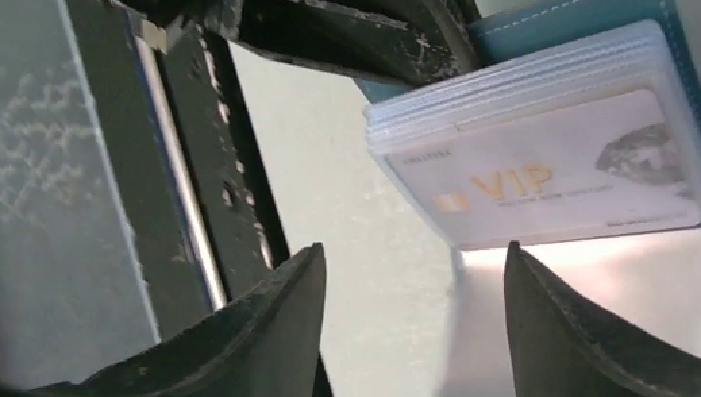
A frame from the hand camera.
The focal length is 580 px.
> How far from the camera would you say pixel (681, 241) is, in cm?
16.4
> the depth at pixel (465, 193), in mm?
187
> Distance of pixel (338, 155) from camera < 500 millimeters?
yes
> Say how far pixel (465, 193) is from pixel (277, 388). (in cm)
11.0
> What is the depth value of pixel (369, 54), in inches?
7.1
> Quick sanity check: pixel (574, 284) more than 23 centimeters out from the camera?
no
